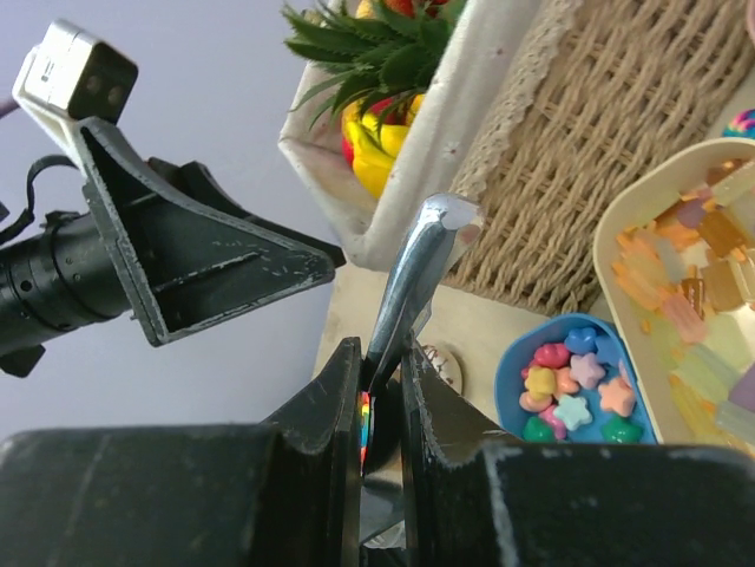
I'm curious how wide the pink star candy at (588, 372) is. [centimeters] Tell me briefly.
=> I'd say 2.0 centimetres.
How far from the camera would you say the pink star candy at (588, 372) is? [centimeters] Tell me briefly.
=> It's about 29.6 centimetres away.
